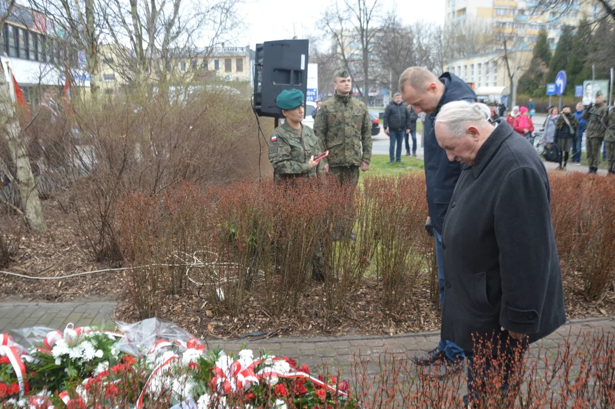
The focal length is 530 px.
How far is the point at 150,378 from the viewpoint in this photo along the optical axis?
2229 millimetres

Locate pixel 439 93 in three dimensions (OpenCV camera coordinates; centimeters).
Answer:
(89, -75, 356)

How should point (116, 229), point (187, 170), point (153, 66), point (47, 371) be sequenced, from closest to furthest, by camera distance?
1. point (47, 371)
2. point (116, 229)
3. point (187, 170)
4. point (153, 66)

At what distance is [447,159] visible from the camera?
11.3ft

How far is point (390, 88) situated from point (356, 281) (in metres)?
45.4

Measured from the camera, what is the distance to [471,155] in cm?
254

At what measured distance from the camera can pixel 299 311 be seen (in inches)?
174

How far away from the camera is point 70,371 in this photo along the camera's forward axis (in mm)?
2609

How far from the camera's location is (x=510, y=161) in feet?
7.64

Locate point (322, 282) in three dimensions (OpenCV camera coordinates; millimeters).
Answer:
(134, 708, 4785)

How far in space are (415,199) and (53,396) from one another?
10.9ft

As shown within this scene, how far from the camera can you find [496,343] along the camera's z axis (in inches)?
101

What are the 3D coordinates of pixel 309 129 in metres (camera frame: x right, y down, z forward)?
(0.02, -0.79, 5.57)

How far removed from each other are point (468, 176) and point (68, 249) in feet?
16.7

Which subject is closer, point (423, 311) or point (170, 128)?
point (423, 311)

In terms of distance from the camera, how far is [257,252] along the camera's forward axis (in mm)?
4262

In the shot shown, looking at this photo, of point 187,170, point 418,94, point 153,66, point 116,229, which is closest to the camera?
point 418,94

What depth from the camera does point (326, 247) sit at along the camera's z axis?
425cm

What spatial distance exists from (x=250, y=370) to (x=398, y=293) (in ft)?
7.40

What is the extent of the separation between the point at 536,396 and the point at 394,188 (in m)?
3.37

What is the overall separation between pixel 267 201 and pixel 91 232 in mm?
2669

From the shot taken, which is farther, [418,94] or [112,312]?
[112,312]

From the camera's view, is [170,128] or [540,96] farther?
[540,96]
